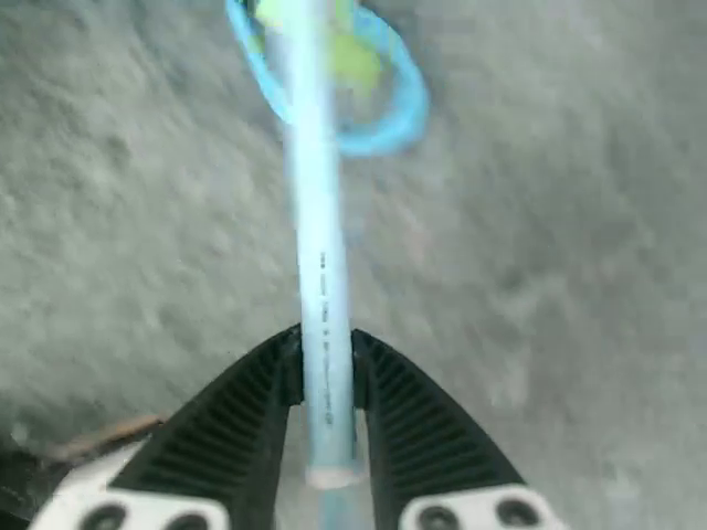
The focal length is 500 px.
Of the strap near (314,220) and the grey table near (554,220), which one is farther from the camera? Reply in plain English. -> When the grey table near (554,220) and the strap near (314,220) are compared by camera distance, the farther is the grey table.
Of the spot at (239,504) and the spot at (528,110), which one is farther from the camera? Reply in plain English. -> When the spot at (528,110) and the spot at (239,504) are compared by camera distance, the farther is the spot at (528,110).
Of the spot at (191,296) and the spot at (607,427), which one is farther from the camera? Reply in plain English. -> When the spot at (607,427) and the spot at (191,296) are compared by camera distance, the farther is the spot at (607,427).
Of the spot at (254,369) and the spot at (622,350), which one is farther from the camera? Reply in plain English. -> When the spot at (622,350) and the spot at (254,369) are compared by camera distance, the farther is the spot at (622,350).
